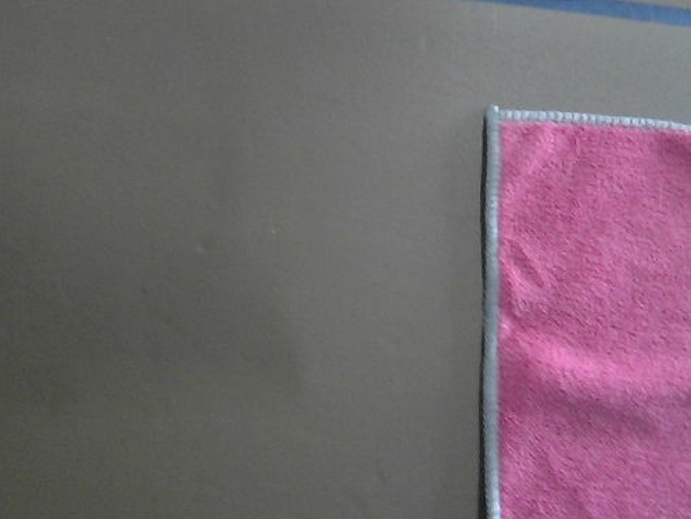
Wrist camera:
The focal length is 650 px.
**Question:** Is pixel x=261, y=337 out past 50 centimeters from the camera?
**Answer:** nope

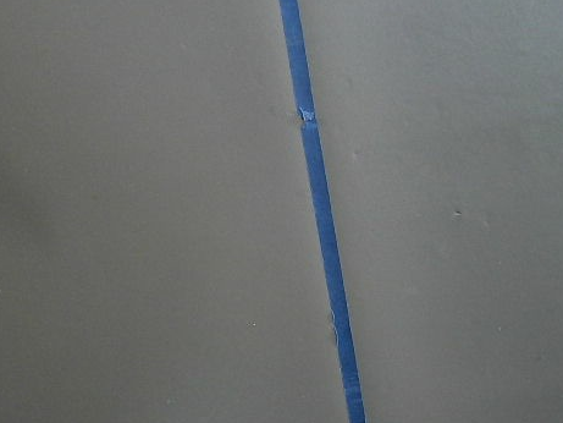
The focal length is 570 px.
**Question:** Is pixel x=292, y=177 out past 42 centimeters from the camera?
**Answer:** nope

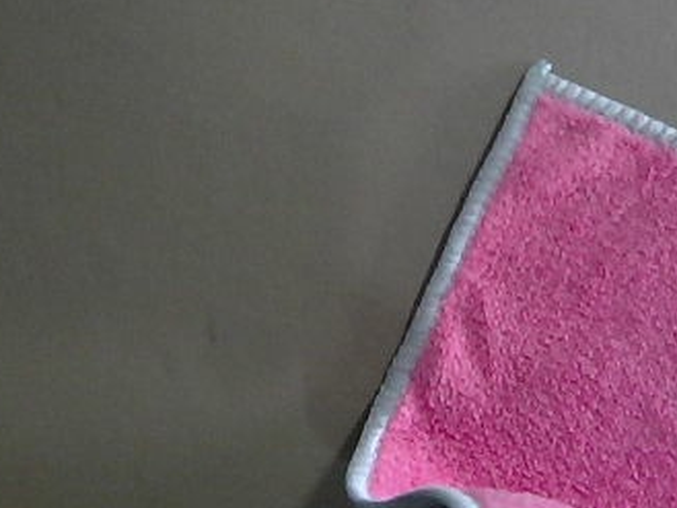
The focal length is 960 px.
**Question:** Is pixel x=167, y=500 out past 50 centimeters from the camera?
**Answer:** nope

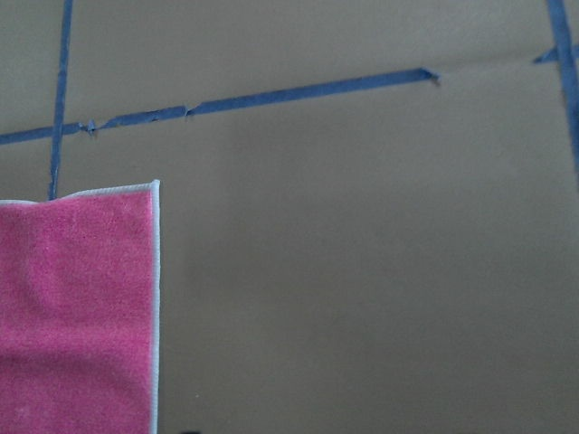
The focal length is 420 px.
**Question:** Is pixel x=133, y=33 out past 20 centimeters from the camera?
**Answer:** yep

